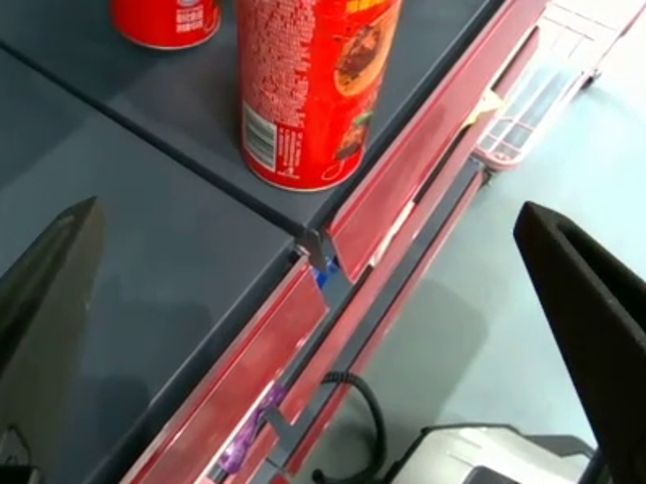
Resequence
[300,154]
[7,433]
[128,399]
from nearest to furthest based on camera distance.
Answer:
[7,433] < [128,399] < [300,154]

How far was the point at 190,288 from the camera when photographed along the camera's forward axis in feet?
0.795

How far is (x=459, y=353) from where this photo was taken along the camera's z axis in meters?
1.250

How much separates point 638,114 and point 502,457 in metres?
1.266

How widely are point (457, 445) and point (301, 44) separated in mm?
883

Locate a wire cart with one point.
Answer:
[567, 54]

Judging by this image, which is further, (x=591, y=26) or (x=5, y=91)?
(x=591, y=26)

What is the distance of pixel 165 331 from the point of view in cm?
23.1

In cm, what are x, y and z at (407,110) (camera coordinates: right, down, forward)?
(4.8, -7.7, 31.7)

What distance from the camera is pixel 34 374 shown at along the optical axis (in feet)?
0.274

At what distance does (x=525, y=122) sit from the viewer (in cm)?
157.9

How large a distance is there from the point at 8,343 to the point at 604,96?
1.942 meters

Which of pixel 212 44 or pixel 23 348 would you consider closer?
pixel 23 348

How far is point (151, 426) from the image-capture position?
0.697ft

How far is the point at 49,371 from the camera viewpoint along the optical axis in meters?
0.089

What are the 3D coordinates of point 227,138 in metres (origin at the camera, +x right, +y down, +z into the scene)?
(-0.053, -0.057, 0.289)

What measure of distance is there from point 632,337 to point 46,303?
99 mm

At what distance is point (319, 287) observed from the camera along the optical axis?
281mm
